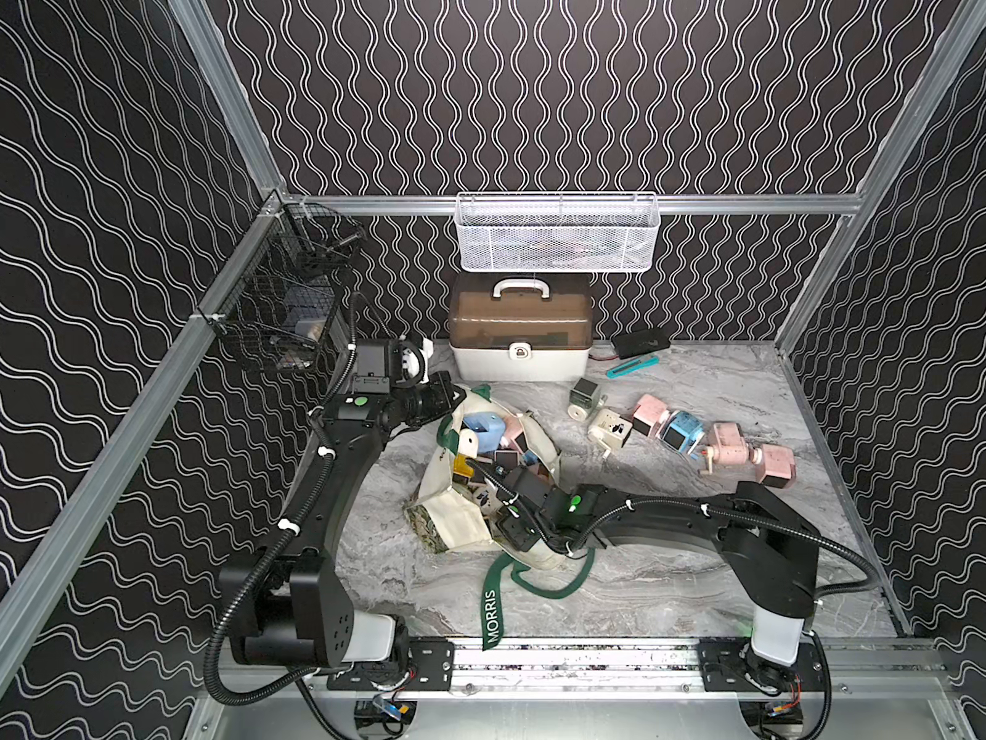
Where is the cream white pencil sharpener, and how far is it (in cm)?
(607, 429), 100.3 cm
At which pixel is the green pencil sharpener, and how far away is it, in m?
(584, 395), 1.015 m
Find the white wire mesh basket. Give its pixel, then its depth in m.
(615, 229), 0.611 m
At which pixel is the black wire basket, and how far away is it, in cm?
(275, 309), 95.3 cm
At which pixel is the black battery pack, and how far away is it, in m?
(634, 344), 1.201 m
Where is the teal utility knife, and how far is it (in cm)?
(627, 367), 116.6 cm
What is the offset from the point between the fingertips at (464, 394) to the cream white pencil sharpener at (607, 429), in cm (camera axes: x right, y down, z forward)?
28.3, 7.8, 17.6
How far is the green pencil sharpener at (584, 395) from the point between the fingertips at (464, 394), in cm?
29.9
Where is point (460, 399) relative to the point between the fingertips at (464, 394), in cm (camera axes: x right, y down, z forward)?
-0.4, 0.8, -2.6
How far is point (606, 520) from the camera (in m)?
0.576
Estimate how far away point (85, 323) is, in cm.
54.4
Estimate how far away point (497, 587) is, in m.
0.834
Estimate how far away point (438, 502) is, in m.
0.780
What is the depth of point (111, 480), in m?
0.544
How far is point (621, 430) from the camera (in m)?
1.001
